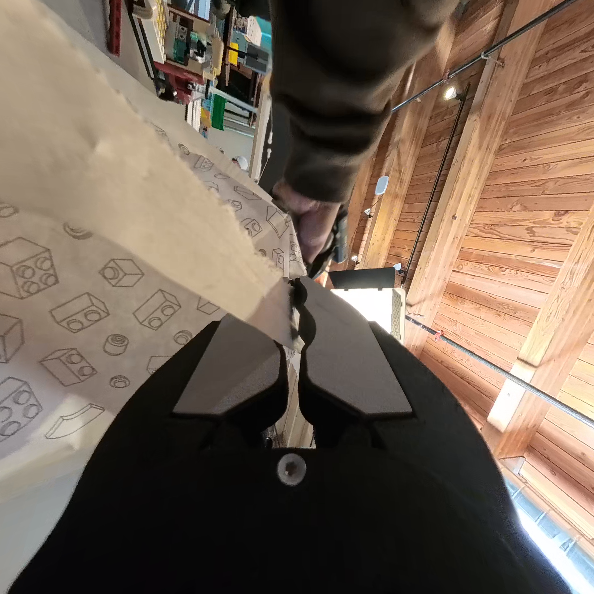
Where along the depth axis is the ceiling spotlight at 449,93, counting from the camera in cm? About 291 centimeters.
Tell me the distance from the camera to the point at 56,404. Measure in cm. About 12 centimeters.
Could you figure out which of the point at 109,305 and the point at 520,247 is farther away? The point at 520,247.
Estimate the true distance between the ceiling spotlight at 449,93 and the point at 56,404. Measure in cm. About 416 centimeters.
